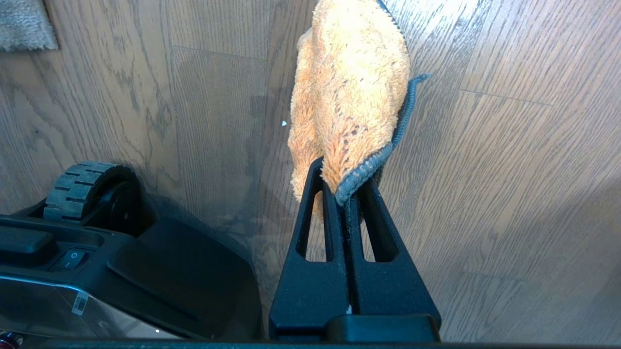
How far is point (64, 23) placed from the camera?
1.329 feet

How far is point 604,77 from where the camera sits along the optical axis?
1.285ft

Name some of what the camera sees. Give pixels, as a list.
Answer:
- cloth [349, 92]

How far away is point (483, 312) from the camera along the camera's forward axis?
0.598 metres

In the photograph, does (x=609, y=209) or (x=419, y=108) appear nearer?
(x=419, y=108)

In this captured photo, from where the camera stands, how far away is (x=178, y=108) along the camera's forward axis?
449mm

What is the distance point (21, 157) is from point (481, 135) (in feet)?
2.372

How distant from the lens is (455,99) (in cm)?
41.6

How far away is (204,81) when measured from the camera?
0.428m

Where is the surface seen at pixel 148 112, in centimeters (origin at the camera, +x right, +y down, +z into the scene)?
(-23.7, -8.5, 45.6)

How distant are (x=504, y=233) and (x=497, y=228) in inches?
0.72

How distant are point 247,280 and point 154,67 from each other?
0.362 meters

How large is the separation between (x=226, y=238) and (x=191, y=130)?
0.205 meters

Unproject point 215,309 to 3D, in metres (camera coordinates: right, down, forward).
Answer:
(-0.126, 0.186, 0.413)

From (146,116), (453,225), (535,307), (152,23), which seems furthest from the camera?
(535,307)

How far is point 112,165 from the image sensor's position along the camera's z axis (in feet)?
1.487

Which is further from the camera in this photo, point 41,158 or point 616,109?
point 41,158

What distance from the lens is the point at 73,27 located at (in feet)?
1.336
